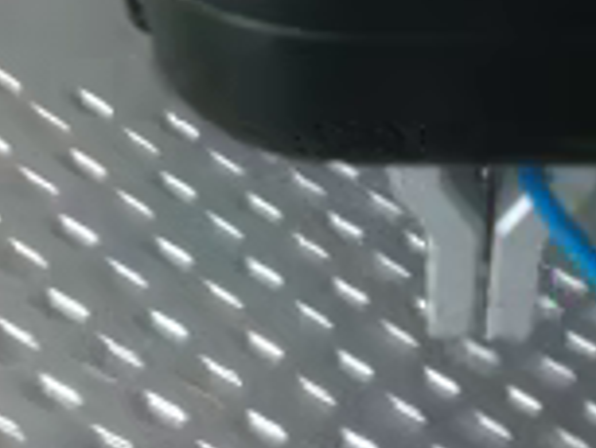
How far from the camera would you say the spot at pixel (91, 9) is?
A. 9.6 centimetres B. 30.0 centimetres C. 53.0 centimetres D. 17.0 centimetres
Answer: B
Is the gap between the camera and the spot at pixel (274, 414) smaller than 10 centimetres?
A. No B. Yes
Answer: A
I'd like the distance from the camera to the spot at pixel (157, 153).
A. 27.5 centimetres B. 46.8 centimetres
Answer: A
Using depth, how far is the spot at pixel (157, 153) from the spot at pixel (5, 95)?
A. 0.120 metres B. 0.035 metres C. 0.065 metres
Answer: B
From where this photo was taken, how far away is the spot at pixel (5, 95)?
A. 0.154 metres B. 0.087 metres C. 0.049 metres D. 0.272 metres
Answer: D
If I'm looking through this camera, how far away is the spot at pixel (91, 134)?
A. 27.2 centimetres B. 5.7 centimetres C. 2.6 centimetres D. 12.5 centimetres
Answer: A
